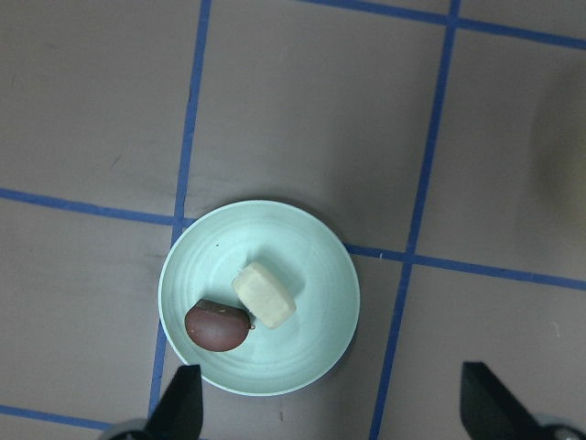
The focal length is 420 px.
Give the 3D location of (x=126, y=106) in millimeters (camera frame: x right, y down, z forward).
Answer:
(-173, -114, 429)

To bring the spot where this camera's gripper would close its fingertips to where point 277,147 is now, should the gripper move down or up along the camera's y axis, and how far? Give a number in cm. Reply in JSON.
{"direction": "up", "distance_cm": 13.2}

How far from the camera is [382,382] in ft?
1.510

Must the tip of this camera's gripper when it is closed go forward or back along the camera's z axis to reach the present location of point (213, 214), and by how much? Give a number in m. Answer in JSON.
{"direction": "forward", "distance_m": 0.255}

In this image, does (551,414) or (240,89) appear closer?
(240,89)

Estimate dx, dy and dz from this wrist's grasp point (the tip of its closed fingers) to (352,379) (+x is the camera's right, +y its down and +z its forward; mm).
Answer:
(48, 116, 300)

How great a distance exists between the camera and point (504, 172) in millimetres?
435

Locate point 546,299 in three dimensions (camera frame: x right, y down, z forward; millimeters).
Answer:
(264, 85, 448)

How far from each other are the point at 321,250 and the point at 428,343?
0.507 feet

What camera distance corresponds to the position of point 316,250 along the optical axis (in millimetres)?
439

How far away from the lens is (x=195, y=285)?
1.463ft

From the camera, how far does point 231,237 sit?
1.443 ft

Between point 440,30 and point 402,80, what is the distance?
0.199ft

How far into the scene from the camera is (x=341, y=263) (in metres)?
0.428

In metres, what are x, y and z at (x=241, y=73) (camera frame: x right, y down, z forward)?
(-0.056, -0.146, 0.425)

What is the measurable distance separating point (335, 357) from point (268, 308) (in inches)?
3.69

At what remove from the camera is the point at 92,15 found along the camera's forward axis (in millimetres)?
420

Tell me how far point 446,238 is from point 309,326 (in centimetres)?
17.2

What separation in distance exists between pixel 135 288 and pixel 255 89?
243 millimetres

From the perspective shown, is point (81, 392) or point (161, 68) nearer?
point (161, 68)

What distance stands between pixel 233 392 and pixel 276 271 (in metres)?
0.144

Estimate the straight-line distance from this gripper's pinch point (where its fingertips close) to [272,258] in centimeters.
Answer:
28.6

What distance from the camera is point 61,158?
43.5 cm

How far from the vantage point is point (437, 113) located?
428mm

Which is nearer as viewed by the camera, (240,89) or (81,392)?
(240,89)
